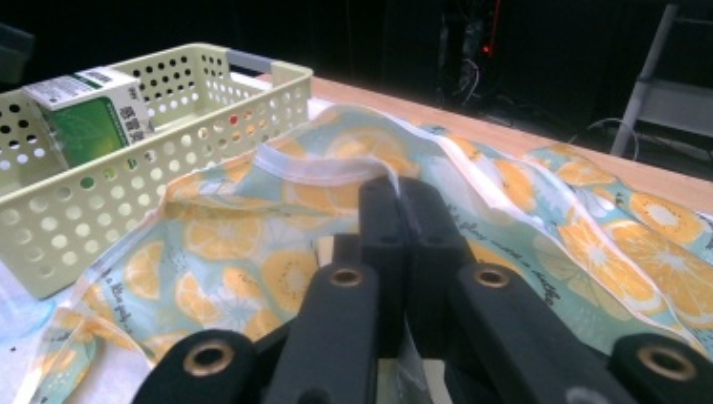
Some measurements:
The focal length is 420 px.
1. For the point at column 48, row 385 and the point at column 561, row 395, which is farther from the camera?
point at column 48, row 385
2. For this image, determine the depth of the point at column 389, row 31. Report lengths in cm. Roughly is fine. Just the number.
147
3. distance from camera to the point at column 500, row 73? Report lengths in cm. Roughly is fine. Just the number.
183
